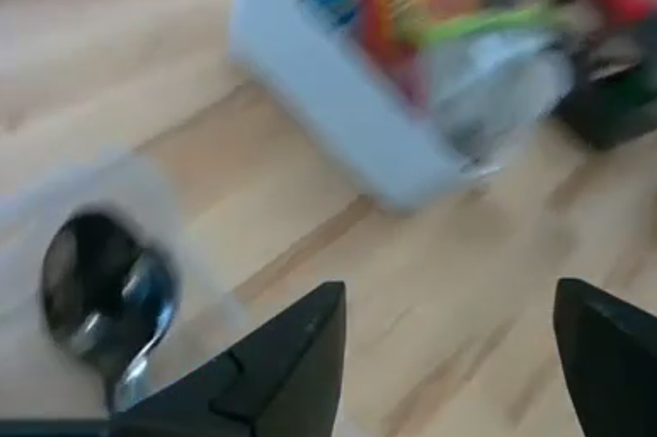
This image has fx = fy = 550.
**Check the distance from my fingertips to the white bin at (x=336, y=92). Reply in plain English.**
Estimated at 9.3 inches.

